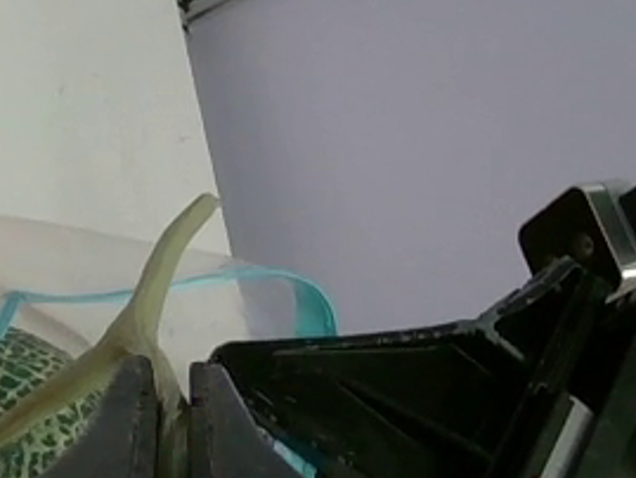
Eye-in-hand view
Measured from the camera, the spot at pixel 140,235 is 28.9 inches away.
The range from the camera to the spot at pixel 320,84 is 37.6 inches.
The z-distance from the camera to the spot at pixel 622,443 is 10.1 inches.
Of the spot at pixel 348,233 and the spot at pixel 114,117, the one sitting further away is the spot at pixel 348,233.
Going straight from the spot at pixel 573,36 to the spot at pixel 348,233 covers 10.5 inches.
